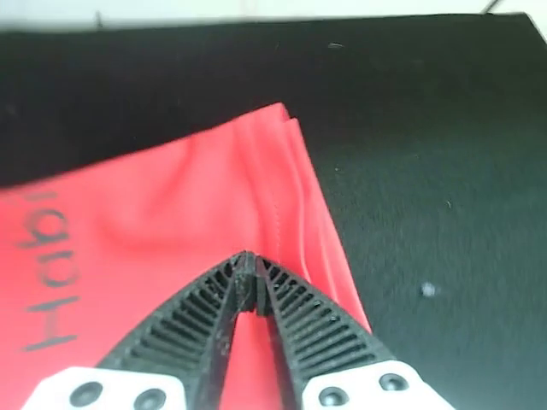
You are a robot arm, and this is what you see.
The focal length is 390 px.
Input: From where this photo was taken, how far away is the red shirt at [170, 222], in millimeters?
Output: about 187 mm
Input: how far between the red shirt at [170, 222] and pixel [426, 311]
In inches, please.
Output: about 5.7 in
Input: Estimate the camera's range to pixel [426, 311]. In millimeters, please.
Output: about 211 mm
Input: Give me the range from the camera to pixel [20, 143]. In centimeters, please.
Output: about 21.1 cm
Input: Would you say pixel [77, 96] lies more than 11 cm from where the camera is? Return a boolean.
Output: true
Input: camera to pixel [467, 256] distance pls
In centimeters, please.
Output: about 22.8 cm
